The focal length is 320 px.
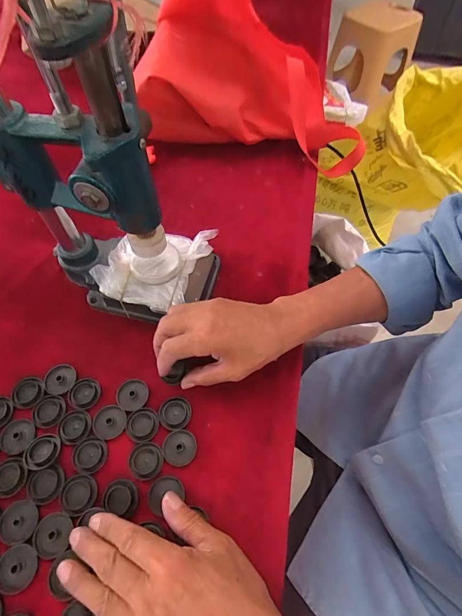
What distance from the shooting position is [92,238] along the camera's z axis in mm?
418

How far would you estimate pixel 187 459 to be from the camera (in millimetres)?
319

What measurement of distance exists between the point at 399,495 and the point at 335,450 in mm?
105

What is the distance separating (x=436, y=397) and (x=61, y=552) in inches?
14.65

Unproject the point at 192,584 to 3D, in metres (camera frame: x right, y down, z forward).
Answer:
(-0.026, 0.192, 0.225)

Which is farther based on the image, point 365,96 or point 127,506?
point 365,96

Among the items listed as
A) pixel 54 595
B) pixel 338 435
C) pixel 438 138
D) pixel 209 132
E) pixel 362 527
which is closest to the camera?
pixel 54 595

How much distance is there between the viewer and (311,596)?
387mm

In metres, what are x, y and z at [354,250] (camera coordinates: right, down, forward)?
(0.264, -0.123, 0.695)

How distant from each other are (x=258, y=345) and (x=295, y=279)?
6.17 inches

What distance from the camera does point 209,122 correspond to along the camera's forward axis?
0.531 metres

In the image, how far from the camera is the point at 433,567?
0.339 metres

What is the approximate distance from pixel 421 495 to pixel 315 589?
0.174 metres

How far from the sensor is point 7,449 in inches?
12.70

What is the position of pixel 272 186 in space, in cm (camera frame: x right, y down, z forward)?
(6.7, -19.6, 52.0)

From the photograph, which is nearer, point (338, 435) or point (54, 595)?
point (54, 595)

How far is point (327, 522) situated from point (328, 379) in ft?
0.673

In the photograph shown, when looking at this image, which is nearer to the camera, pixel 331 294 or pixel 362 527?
pixel 331 294

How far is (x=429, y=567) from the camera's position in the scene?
13.42 inches

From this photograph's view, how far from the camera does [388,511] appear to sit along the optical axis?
1.224 ft

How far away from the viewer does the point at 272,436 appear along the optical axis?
33.0 cm

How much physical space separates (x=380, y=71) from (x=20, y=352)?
1.941 meters

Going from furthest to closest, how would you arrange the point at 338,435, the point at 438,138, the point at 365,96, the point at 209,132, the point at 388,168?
the point at 365,96, the point at 438,138, the point at 388,168, the point at 209,132, the point at 338,435
